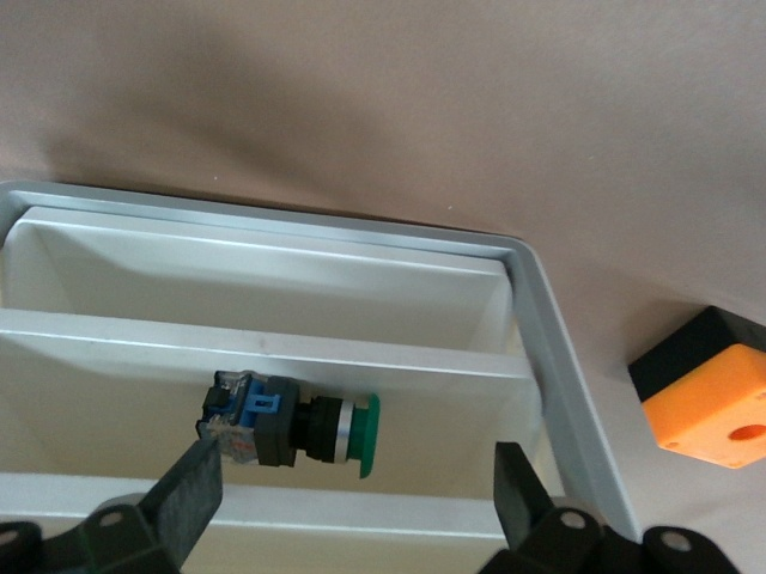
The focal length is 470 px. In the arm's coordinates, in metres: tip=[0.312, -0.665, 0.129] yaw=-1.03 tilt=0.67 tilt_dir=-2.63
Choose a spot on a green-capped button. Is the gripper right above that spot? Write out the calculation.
Green-capped button: pixel (360, 433)
Spot straight below the gripper: (357, 467)
Gap right in the picture ≈ -0.002 m
Gap up in the picture ≈ -0.028 m (as if seen from straight overhead; perspective puts the point's pixel above the landing spot)
Picture right, in the arm's axes = (cos(yaw), sin(yaw)) = (cos(-1.03), sin(-1.03)) = (0.515, -0.857)
Picture up, in the arm's axes = (-sin(yaw), cos(yaw)) = (0.857, 0.515)
Move = gap right × picture right + gap up × picture up = -0.002 × (0.515, -0.857) + (-0.028) × (0.857, 0.515) = (-0.025, -0.013) m
New position = tip + move = (0.312, -0.665) + (-0.025, -0.013) = (0.287, -0.678) m
Length of the move = √((-0.025)² + (-0.013)²) = 0.028 m
Lined up (within 0.02 m)? 0.028 ≥ 0.02, so no
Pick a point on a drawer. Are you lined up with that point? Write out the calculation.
Drawer: pixel (545, 348)
Spot straight below the gripper: (357, 467)
Gap right in the picture ≈ 0.082 m
Gap up in the picture ≈ -0.009 m (as if seen from straight overhead; perspective puts the point's pixel above the landing spot)
Picture right, in the arm's axes = (cos(yaw), sin(yaw)) = (cos(-1.03), sin(-1.03)) = (0.515, -0.857)
Picture up, in the arm's axes = (-sin(yaw), cos(yaw)) = (0.857, 0.515)
Move = gap right × picture right + gap up × picture up = 0.082 × (0.515, -0.857) + (-0.009) × (0.857, 0.515) = (0.035, -0.075) m
New position = tip + move = (0.312, -0.665) + (0.035, -0.075) = (0.347, -0.740) m
Length of the move = √(0.035² + (-0.075)²) = 0.083 m
Lined up (within 0.02 m)? 0.083 ≥ 0.02, so no
